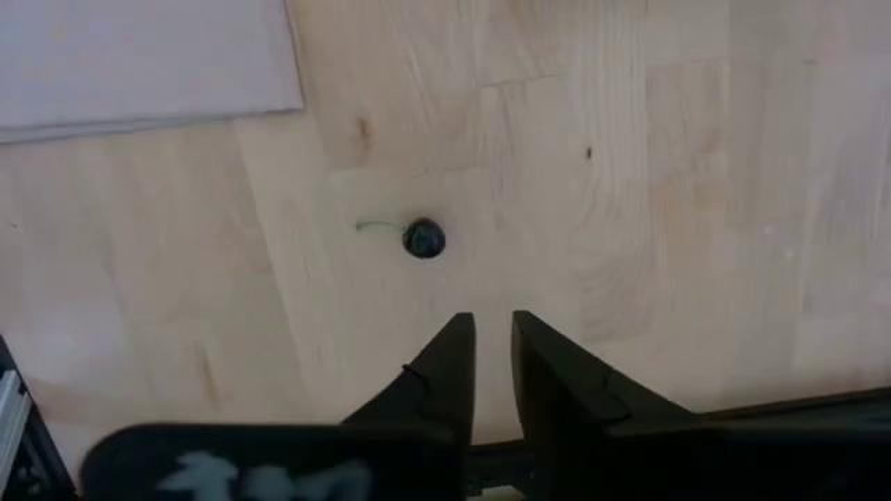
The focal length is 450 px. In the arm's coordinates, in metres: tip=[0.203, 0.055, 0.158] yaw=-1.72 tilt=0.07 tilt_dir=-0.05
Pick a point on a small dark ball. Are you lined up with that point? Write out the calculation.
Small dark ball: pixel (425, 235)
Where the gripper would land: (468, 203)
Gap right in the image ~ -0.025 m
Gap up in the image ~ -0.015 m
Image right, in the arm's axes = (cos(yaw), sin(yaw)) = (cos(-1.72), sin(-1.72)) = (-0.149, -0.989)
Image up, in the arm's axes = (-sin(yaw), cos(yaw)) = (0.989, -0.149)
Move = gap right * image right + gap up * image up = -0.025 * (-0.149, -0.989) + (-0.015) * (0.989, -0.149) = (-0.011, 0.027) m
New position = tip + move = (0.203, 0.055) + (-0.011, 0.027) = (0.192, 0.082) m
Distance to move = sqrt((-0.011)**2 + 0.027**2) = 0.029 m
Lined up (within 0.02 m)? 0.029 >= 0.02, so no
